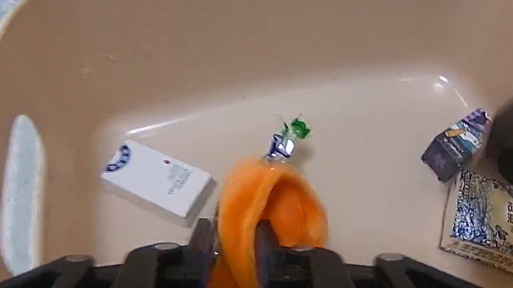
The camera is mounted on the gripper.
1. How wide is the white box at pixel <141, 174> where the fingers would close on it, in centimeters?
3
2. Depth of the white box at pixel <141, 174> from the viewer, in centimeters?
23
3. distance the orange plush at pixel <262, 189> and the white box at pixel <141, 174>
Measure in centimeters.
10
